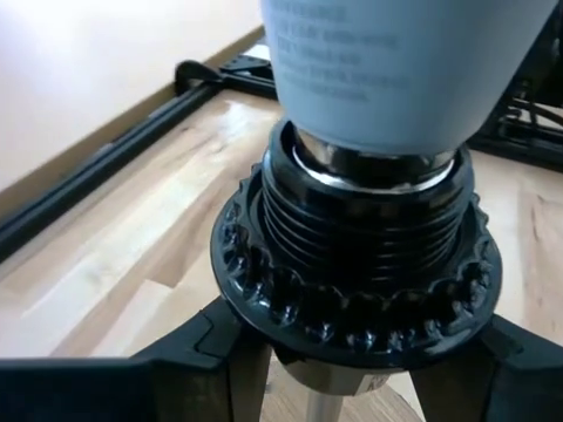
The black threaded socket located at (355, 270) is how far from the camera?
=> 6.3 cm
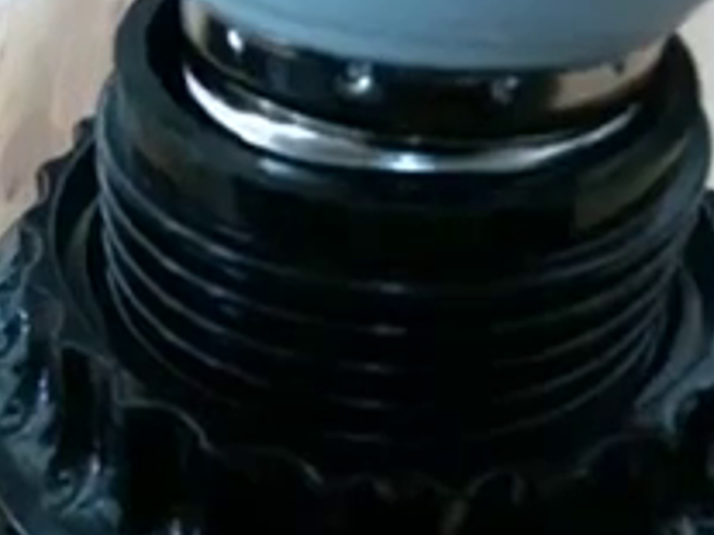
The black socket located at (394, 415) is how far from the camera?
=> 6.2 cm
